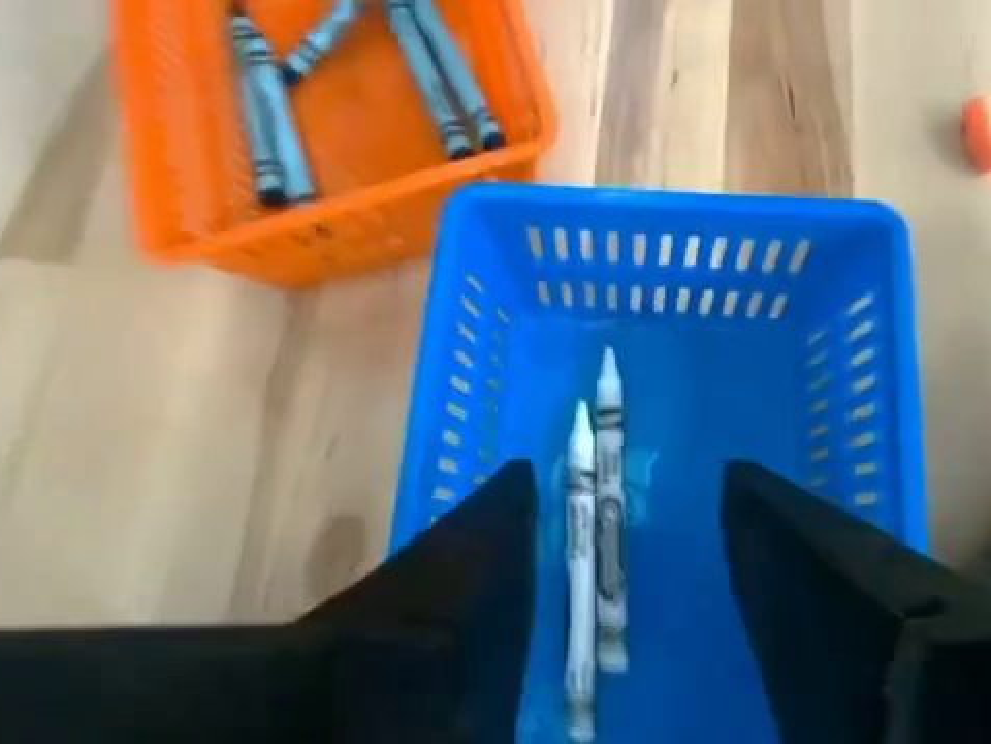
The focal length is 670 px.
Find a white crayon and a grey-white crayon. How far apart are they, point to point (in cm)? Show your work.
White crayon: at (612, 505), depth ≈ 19.4 cm
Grey-white crayon: at (405, 29), depth ≈ 23.8 cm
Offset across the image ≈ 17.6 cm
Depth offset = 23.8 − 19.4 = 4.4 cm
Distance = √(offset across the image² + depth offset²) = √(17.6² + 4.4²) = 18.1 cm
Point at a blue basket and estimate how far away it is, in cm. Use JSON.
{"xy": [740, 292], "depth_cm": 19.7}
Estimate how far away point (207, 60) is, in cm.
23.3
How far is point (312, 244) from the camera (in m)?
0.190
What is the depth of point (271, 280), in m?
0.208
